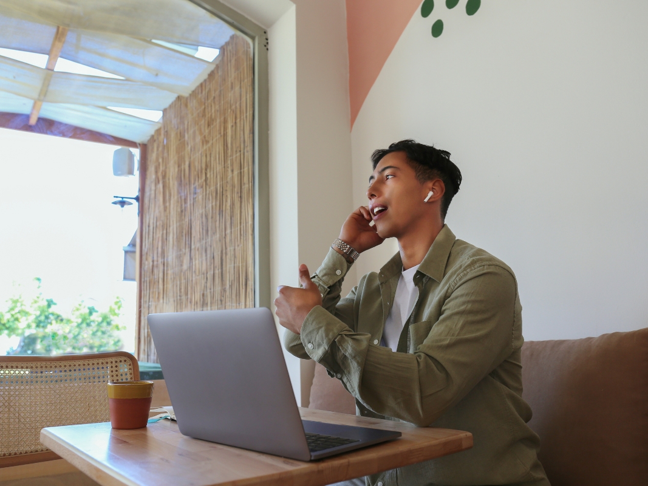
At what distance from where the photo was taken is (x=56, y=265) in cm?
196

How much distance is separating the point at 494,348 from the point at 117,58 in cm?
193

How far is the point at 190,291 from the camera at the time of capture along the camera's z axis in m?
2.39

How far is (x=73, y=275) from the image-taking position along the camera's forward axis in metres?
2.00

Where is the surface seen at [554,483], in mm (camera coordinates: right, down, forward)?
(526, 547, 1263)

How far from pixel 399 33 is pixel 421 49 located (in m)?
0.18

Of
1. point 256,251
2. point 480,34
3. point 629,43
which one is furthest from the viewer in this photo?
point 256,251

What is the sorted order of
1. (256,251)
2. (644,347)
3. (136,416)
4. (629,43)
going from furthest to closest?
(256,251)
(629,43)
(644,347)
(136,416)

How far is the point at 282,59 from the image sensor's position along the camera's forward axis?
248cm

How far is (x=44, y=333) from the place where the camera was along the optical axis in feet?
6.21

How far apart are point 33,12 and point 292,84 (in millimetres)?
1026

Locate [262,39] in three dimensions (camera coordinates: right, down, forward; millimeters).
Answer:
(-291, -956, 2568)

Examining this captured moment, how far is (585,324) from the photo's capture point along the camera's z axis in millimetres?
1568

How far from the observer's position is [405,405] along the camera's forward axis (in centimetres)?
93

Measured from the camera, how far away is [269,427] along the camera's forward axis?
0.76 meters

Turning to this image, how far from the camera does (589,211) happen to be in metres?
1.59

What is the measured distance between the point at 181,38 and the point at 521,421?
211 cm

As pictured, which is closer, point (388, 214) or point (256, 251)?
point (388, 214)

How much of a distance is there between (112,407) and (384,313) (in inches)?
25.6

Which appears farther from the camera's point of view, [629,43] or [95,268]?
[95,268]

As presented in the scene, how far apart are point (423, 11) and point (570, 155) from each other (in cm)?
92

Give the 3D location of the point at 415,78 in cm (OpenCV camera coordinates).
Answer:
(37, -66, 222)

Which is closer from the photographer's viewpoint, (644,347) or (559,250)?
(644,347)
